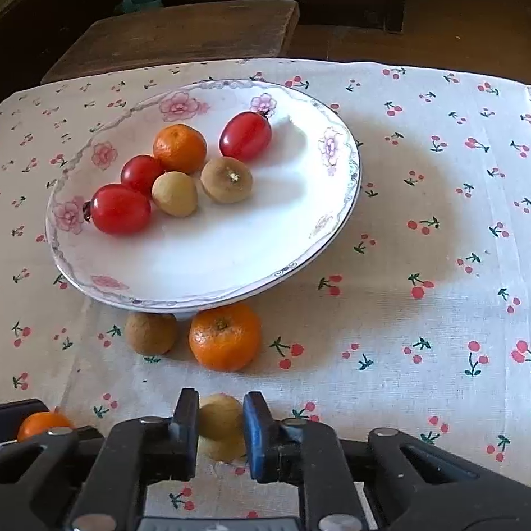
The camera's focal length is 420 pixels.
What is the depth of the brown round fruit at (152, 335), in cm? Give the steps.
Actual span ≈ 2.5 cm
Edge pixels: (125, 333), (177, 337)
Apparent span = √((177 - 125)² + (337 - 333)²) = 52 px
Depth = focal length · actual span / apparent span = 420 · 2.5 / 52 = 20.2 cm
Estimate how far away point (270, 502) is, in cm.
16.7
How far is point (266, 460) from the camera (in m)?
0.095
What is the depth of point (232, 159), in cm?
22.8
